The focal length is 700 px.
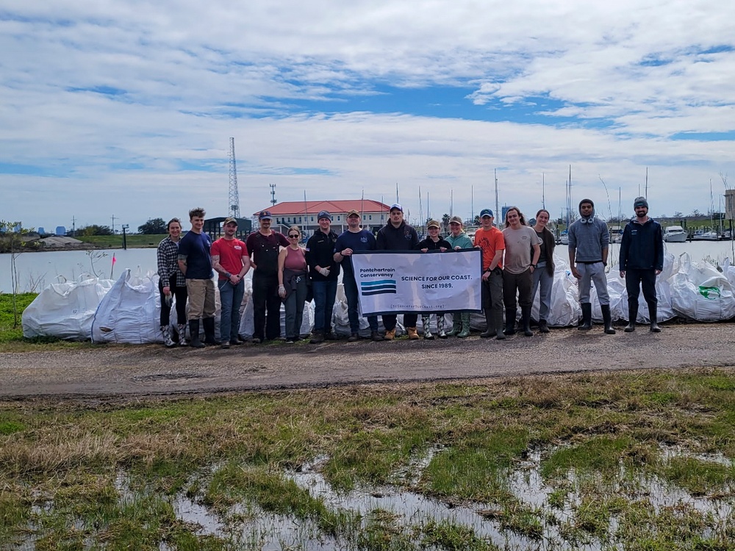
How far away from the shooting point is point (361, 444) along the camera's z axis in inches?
219

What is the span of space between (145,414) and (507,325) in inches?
243

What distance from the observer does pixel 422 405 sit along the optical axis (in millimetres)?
6688

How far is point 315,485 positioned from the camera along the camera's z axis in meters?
4.95

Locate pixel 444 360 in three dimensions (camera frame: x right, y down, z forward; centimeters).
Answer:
(98, 109, 895)

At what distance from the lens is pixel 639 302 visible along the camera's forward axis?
11492mm

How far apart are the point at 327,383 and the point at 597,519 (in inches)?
160

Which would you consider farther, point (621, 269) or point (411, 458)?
point (621, 269)

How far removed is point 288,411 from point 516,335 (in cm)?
524

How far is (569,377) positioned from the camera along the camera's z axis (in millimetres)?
7621

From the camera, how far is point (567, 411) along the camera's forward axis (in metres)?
6.29

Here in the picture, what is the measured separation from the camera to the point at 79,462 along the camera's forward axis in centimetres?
537

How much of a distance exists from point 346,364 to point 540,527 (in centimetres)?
491

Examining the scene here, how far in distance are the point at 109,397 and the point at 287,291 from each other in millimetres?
3890

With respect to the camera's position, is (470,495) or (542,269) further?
(542,269)

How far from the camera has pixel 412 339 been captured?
10945 mm

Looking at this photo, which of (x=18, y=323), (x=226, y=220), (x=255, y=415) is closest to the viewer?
(x=255, y=415)

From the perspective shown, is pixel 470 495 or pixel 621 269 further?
pixel 621 269

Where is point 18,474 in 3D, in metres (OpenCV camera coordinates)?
(-2.58, 1.48, 5.17)

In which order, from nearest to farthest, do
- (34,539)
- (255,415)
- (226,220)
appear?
(34,539) < (255,415) < (226,220)

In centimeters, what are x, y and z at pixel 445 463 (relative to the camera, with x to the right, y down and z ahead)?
(57, 138, 514)

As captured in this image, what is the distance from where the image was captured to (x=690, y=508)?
429cm

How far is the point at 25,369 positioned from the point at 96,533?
18.7 ft
